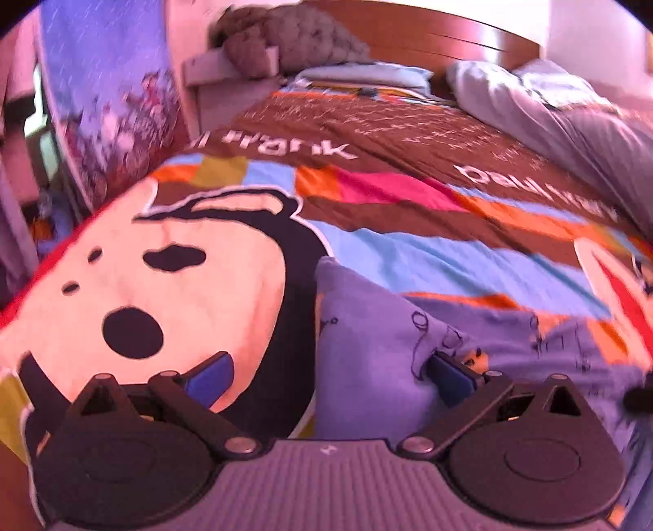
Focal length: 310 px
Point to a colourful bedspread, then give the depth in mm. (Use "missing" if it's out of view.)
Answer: [388, 245], 240 mm
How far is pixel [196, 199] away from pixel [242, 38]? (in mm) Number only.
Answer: 1122
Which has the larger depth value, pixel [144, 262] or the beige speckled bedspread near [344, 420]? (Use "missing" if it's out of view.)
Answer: missing
